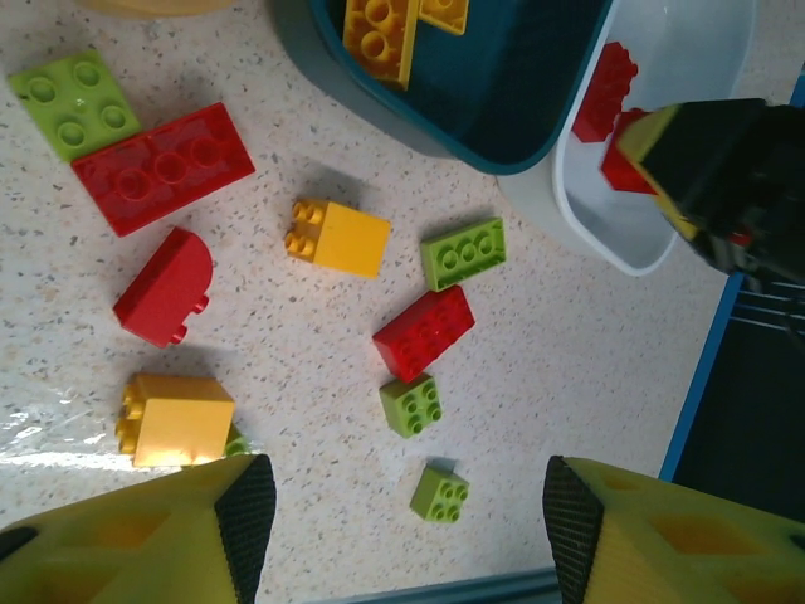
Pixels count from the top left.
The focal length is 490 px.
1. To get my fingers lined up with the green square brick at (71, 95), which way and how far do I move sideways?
Best guess: 12.6 centimeters left.
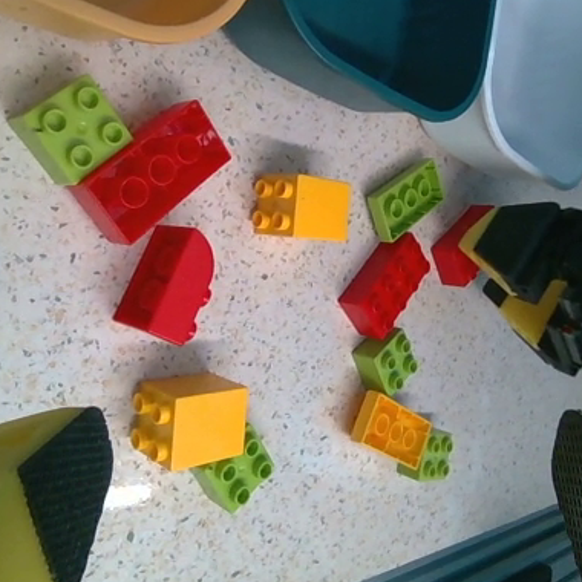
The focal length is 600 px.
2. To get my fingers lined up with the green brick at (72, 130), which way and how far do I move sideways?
Best guess: 10.0 centimeters left.
